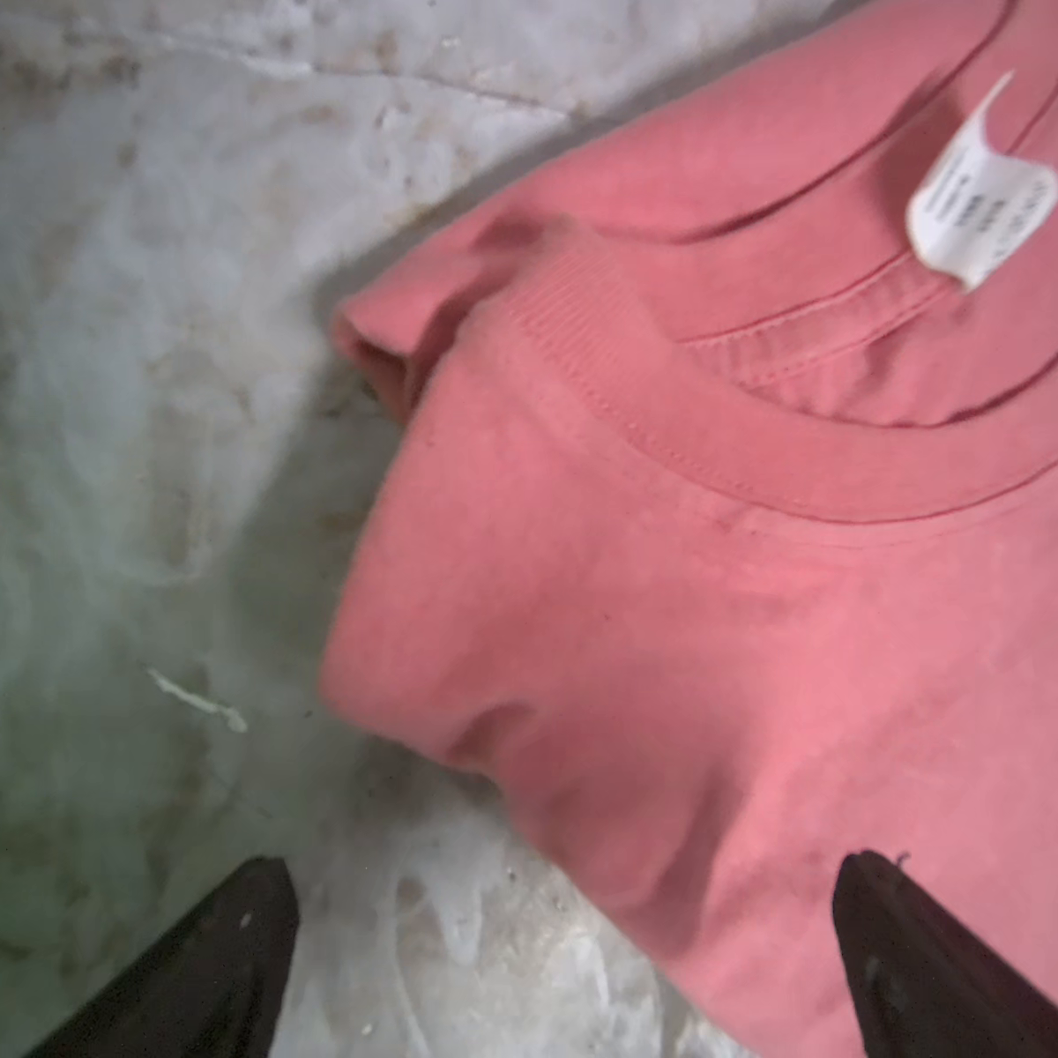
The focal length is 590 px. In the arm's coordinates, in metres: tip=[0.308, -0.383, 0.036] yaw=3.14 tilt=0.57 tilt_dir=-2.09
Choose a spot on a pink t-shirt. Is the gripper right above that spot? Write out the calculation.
Pink t-shirt: at (836, 556)
Going straight down, the gripper lands at: (546, 838)
Offset right in the image ≈ 0.059 m
Offset up in the image ≈ 0.048 m
Image right, in the arm's axes = (cos(yaw), sin(yaw)) = (cos(3.14), sin(3.14)) = (-1.000, 0.002)
Image up, in the arm's axes = (-sin(yaw), cos(yaw)) = (-0.002, -1.000)
Move = offset right * image right + offset up * image up = 0.059 * (-1.000, 0.002) + 0.048 * (-0.002, -1.000) = (-0.059, -0.048) m
New position = tip + move = (0.308, -0.383) + (-0.059, -0.048) = (0.249, -0.431) m
Length of the move = sqrt((-0.059)^2 + (-0.048)^2) = 0.076 m
Lined up (within 0.02 m)? 0.076 >= 0.02, so no
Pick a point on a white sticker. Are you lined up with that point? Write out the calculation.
White sticker: at (988, 196)
Going straight down, the gripper lands at: (546, 838)
Offset right in the image ≈ 0.084 m
Offset up in the image ≈ 0.113 m
Image right, in the arm's axes = (cos(yaw), sin(yaw)) = (cos(3.14), sin(3.14)) = (-1.000, 0.002)
Image up, in the arm's axes = (-sin(yaw), cos(yaw)) = (-0.002, -1.000)
Move = offset right * image right + offset up * image up = 0.084 * (-1.000, 0.002) + 0.113 * (-0.002, -1.000) = (-0.084, -0.113) m
New position = tip + move = (0.308, -0.383) + (-0.084, -0.113) = (0.224, -0.496) m
Length of the move = sqrt((-0.084)^2 + (-0.113)^2) = 0.141 m
Lined up (within 0.02 m)? 0.141 >= 0.02, so no
